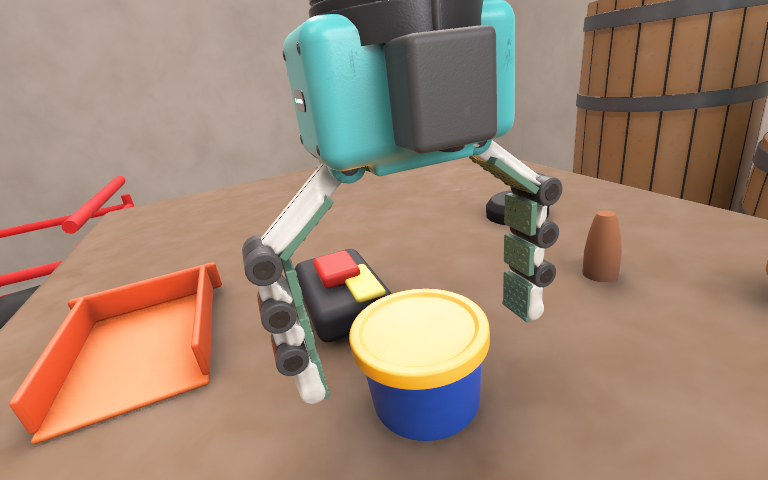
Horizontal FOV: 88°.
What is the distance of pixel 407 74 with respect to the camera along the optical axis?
0.397 ft

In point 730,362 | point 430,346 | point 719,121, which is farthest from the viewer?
point 719,121

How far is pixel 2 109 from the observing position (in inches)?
89.31

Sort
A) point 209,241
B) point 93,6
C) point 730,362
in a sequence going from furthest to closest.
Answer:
point 93,6, point 209,241, point 730,362

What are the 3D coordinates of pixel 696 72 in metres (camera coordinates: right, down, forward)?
(0.615, -0.330, 0.783)

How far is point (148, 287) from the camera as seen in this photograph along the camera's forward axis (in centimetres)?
35.3

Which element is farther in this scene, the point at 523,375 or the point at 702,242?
the point at 702,242

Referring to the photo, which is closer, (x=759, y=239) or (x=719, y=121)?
(x=759, y=239)

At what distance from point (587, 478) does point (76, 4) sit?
10.147ft

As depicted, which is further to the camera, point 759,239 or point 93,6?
point 93,6

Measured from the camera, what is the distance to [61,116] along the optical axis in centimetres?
237.4

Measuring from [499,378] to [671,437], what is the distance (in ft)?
0.270

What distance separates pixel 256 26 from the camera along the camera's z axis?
2.578m

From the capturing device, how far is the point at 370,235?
17.89 inches

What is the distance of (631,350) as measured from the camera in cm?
23.9

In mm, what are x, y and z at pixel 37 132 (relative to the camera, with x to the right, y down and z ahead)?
(-2056, -638, 2359)

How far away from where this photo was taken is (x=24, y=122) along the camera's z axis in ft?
7.619

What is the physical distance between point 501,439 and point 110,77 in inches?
117.51

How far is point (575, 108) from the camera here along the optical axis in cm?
214.8

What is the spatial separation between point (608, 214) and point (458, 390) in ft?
0.630

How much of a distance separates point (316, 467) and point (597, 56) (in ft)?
3.358

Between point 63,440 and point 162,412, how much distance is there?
0.055 metres

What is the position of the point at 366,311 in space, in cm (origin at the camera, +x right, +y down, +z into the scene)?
(-1.0, 4.0, 22.5)
